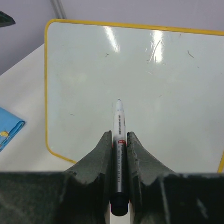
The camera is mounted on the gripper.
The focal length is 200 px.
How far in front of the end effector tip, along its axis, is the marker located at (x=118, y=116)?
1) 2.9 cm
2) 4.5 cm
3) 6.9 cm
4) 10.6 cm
1
